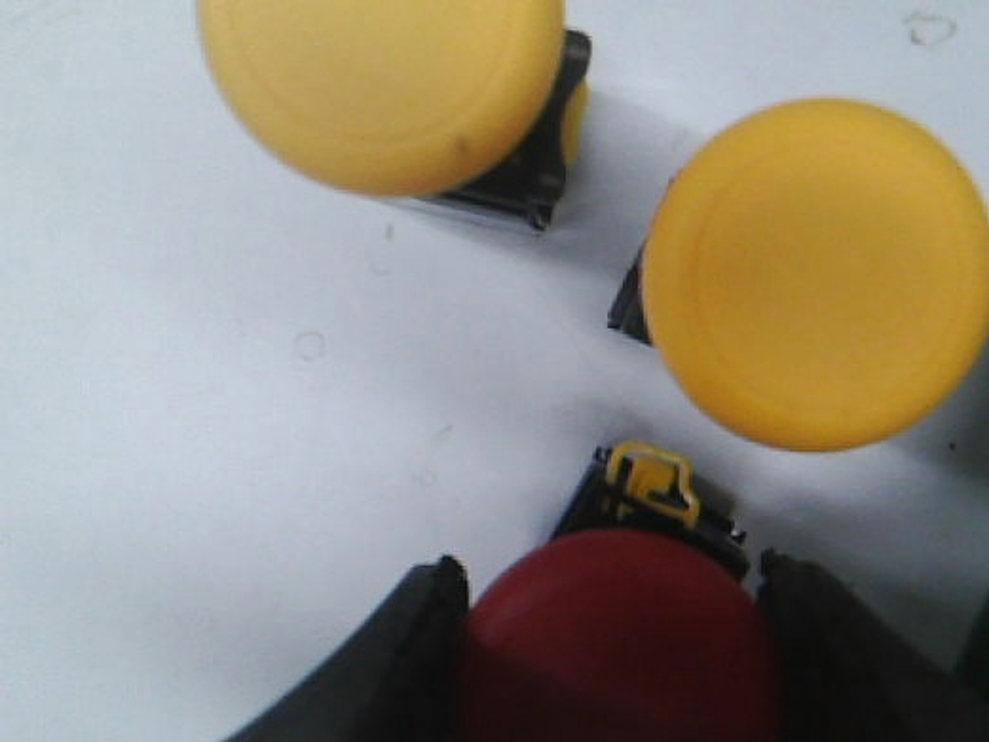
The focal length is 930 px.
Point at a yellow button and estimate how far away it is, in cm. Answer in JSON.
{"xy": [821, 260], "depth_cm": 9.9}
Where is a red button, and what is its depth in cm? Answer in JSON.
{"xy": [617, 716], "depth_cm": 10.7}
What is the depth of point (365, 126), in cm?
9.8
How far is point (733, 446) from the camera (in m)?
0.177
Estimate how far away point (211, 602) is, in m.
0.179
